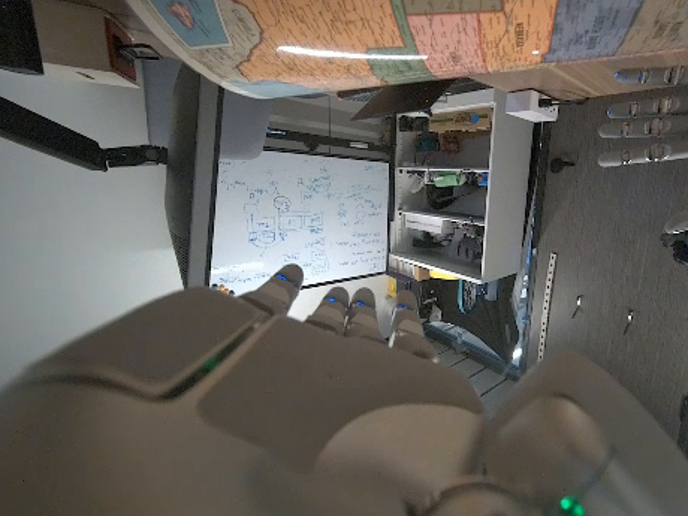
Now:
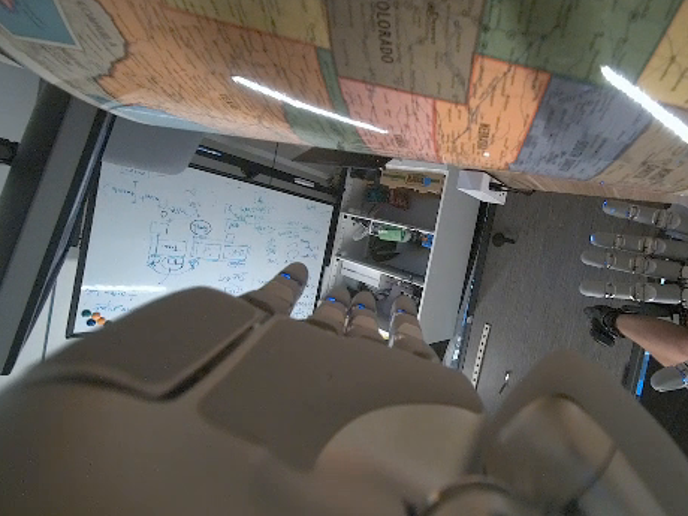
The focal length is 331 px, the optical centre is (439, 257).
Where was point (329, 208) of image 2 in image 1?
[385, 166]
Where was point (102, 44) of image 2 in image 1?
[246, 36]
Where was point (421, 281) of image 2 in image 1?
[481, 221]
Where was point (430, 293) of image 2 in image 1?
[491, 231]
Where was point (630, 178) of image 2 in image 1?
[650, 41]
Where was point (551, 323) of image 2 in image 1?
[621, 242]
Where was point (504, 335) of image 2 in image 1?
[572, 262]
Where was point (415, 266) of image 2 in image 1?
[473, 208]
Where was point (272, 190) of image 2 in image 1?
[333, 158]
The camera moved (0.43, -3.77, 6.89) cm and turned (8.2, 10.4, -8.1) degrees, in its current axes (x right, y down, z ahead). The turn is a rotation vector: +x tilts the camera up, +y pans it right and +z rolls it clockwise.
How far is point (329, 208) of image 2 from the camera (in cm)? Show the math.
Same point in image 1: (385, 166)
Lens distortion: small
Without the rotation = (385, 166) rotated by (-8.2, -10.4, 8.1) degrees = (334, 202)
Shift in y = 202 − 208 = -6 px, too small to triangulate
Depth ≈ 224.7 cm
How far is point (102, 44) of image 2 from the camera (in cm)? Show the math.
Same point in image 1: (246, 36)
Lens distortion: small, but non-square pixels can throw off triangulation
Depth ≈ 16.6 cm
